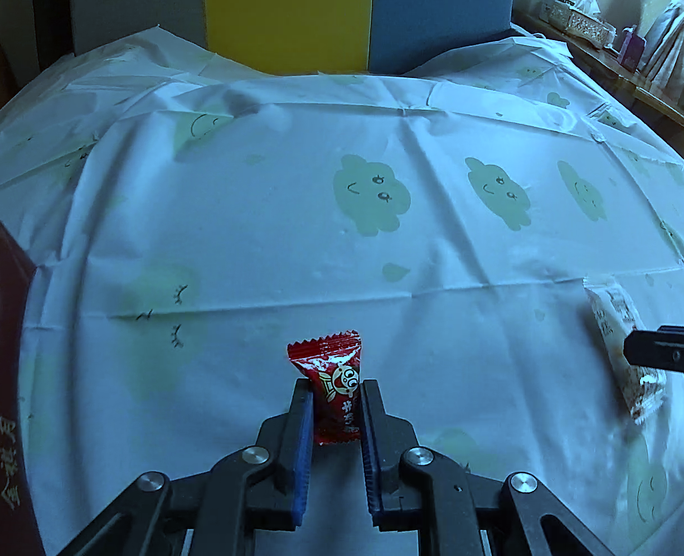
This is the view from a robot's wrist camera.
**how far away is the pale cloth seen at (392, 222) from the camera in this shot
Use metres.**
0.182 meters from the camera.

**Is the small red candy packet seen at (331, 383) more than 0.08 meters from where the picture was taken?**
yep

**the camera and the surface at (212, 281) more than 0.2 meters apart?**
nope

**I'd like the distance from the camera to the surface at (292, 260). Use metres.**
The depth is 0.161 meters.

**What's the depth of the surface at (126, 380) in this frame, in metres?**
The camera is 0.118 meters from the surface at (126, 380).

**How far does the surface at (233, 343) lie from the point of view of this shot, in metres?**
It's roughly 0.135 meters from the lens.

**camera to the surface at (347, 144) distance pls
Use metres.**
That's 0.218 meters.

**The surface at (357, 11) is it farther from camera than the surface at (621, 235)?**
yep

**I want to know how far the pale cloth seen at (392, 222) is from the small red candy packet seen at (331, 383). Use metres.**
About 0.104 meters.

